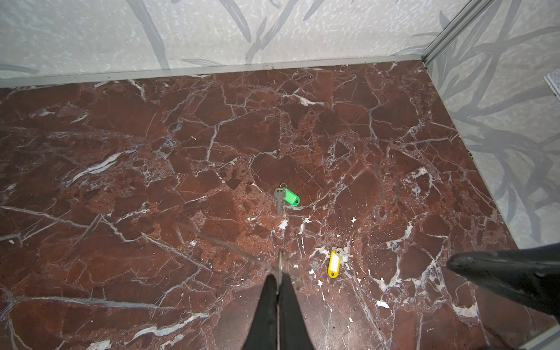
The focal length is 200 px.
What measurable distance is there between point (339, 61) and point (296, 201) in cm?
41.6

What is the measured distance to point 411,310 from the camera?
0.394 meters

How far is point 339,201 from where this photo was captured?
1.440 feet

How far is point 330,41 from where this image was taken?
537 mm

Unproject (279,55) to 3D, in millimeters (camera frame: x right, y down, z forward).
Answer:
(2, -303, 536)

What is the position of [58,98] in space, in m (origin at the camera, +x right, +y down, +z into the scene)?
(-0.452, -0.145, 0.402)

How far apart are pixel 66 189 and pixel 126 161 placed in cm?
10.4

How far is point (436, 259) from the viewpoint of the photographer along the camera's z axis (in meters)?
0.436

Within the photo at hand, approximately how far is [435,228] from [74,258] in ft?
2.363

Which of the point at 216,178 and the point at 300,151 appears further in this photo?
the point at 300,151

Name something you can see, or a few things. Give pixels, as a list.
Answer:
- keyring (281, 262)

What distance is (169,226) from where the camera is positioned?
366 mm

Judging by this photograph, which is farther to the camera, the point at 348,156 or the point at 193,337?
the point at 348,156

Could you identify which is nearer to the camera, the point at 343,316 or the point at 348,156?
the point at 343,316

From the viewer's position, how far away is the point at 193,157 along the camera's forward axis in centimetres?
41.3

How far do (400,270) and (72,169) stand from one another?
0.676m

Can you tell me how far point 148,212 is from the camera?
1.204ft

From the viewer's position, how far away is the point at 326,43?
0.540 metres
